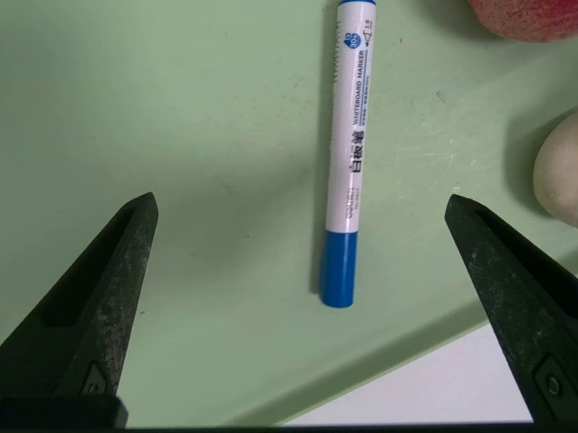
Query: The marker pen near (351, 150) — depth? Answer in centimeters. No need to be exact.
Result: Relative to the camera, the marker pen near (351, 150) sits at a depth of 17 cm.
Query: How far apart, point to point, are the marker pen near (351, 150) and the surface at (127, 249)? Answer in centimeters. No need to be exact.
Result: The Euclidean distance from the marker pen near (351, 150) to the surface at (127, 249) measures 11 cm.
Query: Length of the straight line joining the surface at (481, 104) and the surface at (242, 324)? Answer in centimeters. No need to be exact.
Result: distance from the surface at (481, 104) to the surface at (242, 324) is roughly 16 cm
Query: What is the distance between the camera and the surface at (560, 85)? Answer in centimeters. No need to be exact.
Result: The range from the camera to the surface at (560, 85) is 19 cm.
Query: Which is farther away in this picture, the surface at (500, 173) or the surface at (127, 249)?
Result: Ranking the surface at (500, 173) and the surface at (127, 249) by depth, the farther comes out as the surface at (500, 173).
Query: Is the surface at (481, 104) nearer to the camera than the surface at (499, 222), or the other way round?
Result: Looking at the surface at (499, 222) and the surface at (481, 104), what sits nearer the lens is the surface at (499, 222).
